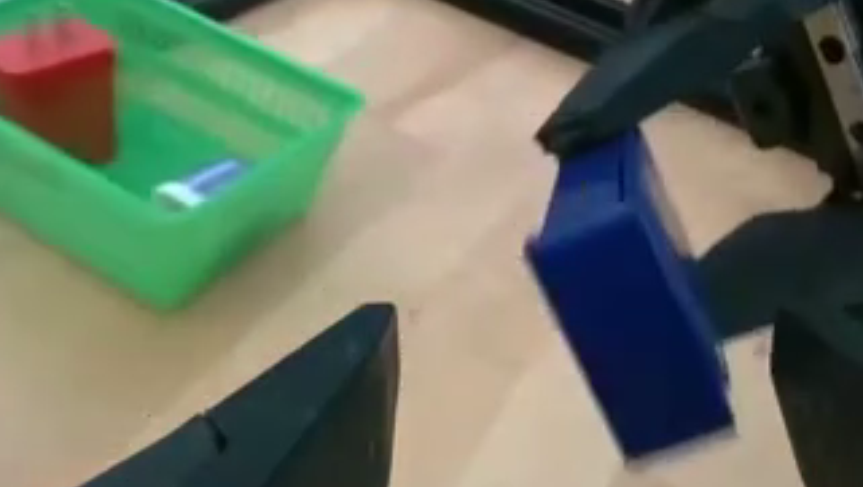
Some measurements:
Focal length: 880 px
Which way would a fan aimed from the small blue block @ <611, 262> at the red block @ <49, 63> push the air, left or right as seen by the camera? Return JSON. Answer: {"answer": "left"}
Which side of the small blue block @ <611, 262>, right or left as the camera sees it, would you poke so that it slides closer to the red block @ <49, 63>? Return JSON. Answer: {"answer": "right"}
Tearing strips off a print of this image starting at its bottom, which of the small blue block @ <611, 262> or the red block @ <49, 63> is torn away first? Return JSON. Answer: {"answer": "the small blue block"}
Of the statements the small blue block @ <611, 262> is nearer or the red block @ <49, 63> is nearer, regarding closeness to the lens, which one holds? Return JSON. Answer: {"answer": "the small blue block is nearer"}
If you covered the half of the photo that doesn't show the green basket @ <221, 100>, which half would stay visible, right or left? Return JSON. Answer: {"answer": "left"}
